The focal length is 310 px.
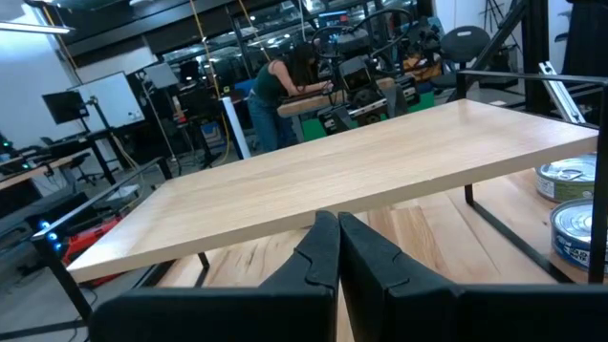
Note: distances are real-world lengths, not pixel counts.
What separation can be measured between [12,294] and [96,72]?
2.866 m

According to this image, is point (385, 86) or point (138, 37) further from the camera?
point (138, 37)

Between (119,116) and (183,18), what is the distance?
1365mm

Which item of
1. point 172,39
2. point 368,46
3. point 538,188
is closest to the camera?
point 538,188

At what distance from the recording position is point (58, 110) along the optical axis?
10.179 feet

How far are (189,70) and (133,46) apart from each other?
0.886 m

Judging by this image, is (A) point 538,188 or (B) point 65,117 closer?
(A) point 538,188

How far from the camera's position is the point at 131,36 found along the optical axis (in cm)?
375.7

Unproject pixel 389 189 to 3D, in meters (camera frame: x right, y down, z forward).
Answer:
(0.075, 0.016, 0.270)

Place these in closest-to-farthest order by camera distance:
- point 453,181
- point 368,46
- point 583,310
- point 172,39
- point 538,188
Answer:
point 583,310, point 453,181, point 538,188, point 368,46, point 172,39

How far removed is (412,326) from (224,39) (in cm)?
406.1

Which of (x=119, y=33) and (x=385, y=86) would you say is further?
(x=119, y=33)

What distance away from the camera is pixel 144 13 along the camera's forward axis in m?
3.681

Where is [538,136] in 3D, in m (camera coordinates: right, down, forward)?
(0.224, -0.033, 0.290)

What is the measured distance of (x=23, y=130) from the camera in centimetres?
325.5

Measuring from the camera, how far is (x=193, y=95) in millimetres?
3498

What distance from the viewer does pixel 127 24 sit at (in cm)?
372.2

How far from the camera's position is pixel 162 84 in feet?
11.321

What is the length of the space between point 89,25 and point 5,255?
2698mm

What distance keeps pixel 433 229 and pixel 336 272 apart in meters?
0.337

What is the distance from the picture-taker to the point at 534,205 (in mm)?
361

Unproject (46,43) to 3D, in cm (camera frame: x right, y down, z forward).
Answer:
(-301.0, -149.1, 362.3)

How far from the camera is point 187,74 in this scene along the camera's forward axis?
3.611 meters
